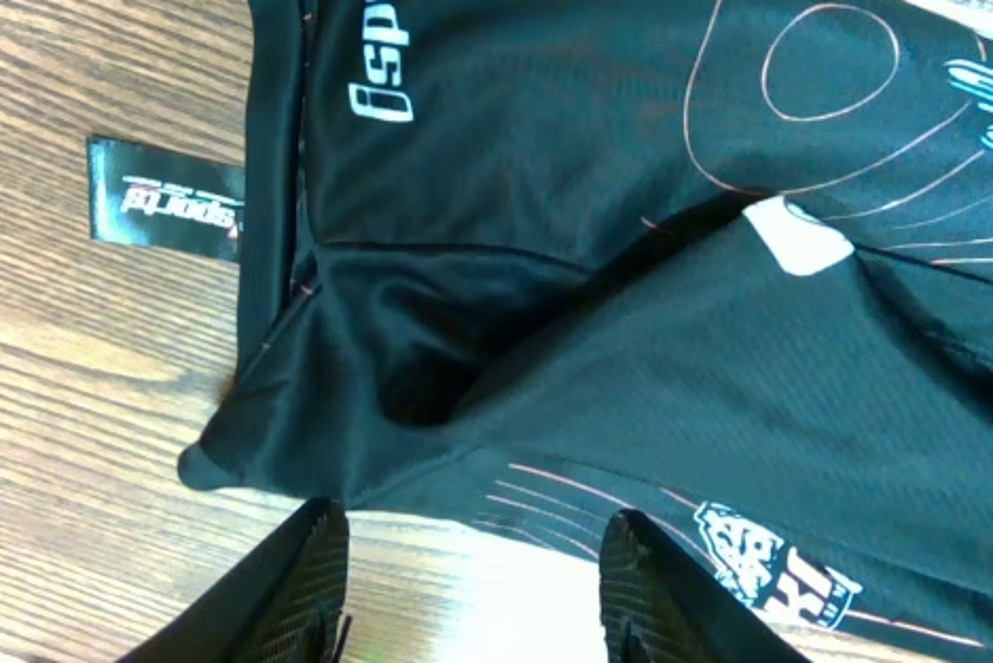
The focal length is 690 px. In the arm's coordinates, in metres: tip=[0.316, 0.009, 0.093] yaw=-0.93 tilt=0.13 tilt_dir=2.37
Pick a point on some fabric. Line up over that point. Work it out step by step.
Fabric: pixel (699, 238)
Spot straight below the gripper: (522, 255)
Offset right in the picture ~ 0.044 m
Offset up in the picture ~ 0.009 m
Picture right, in the arm's axes = (cos(yaw), sin(yaw)) = (cos(-0.93), sin(-0.93)) = (0.598, -0.802)
Picture up, in the arm's axes = (-sin(yaw), cos(yaw)) = (0.802, 0.598)
Move = offset right * picture right + offset up * picture up = 0.044 * (0.598, -0.802) + 0.009 * (0.802, 0.598) = (0.034, -0.030) m
Goal = tip + move = (0.316, 0.009) + (0.034, -0.030) = (0.350, -0.021) m
Length of the move = sqrt(0.034**2 + (-0.030)**2) = 0.045 m
Already lined up (within 0.02 m)? 0.045 >= 0.02, so no
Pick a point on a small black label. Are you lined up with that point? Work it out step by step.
Small black label: pixel (168, 195)
Spot straight below the gripper: (522, 255)
Offset right in the picture ~ -0.099 m
Offset up in the picture ~ 0.011 m
Picture right, in the arm's axes = (cos(yaw), sin(yaw)) = (cos(-0.93), sin(-0.93)) = (0.598, -0.802)
Picture up, in the arm's axes = (-sin(yaw), cos(yaw)) = (0.802, 0.598)
Move = offset right * picture right + offset up * picture up = -0.099 * (0.598, -0.802) + 0.011 * (0.802, 0.598) = (-0.050, 0.086) m
Goal = tip + move = (0.316, 0.009) + (-0.050, 0.086) = (0.266, 0.095) m
Length of the move = sqrt((-0.050)**2 + 0.086**2) = 0.099 m
Lined up (within 0.02 m)? 0.099 >= 0.02, so no
